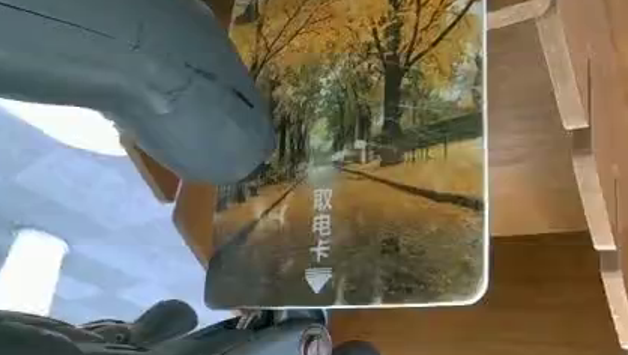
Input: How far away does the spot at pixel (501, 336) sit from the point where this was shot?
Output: 21.4 cm
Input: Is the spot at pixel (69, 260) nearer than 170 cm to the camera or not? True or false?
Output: false
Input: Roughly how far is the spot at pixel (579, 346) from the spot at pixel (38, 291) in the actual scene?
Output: 292.5 cm
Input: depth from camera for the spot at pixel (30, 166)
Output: 219.8 cm
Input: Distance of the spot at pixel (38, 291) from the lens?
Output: 277.4 cm
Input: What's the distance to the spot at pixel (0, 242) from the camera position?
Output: 302.5 cm
